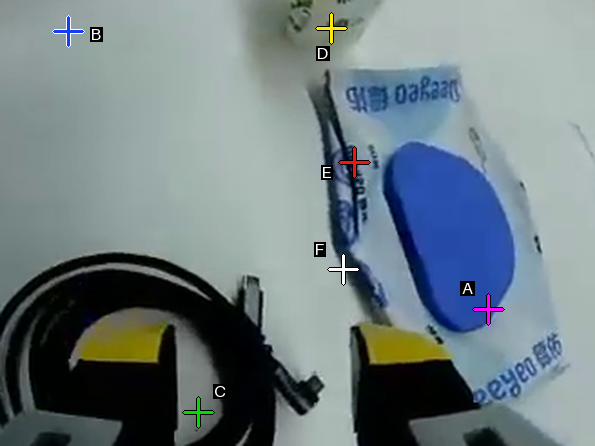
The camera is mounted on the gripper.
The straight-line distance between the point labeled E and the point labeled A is 11 cm.
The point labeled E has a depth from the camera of 20 cm.
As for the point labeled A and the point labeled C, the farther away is the point labeled A.
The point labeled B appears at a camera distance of 20 cm.
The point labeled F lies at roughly 19 cm from the camera.
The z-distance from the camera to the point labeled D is 22 cm.
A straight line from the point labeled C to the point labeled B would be 24 cm long.
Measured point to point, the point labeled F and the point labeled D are 14 cm apart.
